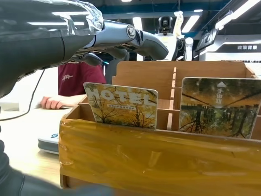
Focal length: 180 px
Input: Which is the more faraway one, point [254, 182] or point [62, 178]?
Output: Point [62, 178].
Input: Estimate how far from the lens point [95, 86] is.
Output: 12.1 cm.
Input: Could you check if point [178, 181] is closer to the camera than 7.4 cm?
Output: No.
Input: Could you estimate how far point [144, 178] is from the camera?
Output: 13.8 cm.
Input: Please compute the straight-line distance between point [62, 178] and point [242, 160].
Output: 14.6 cm.
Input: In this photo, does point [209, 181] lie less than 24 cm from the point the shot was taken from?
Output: Yes.
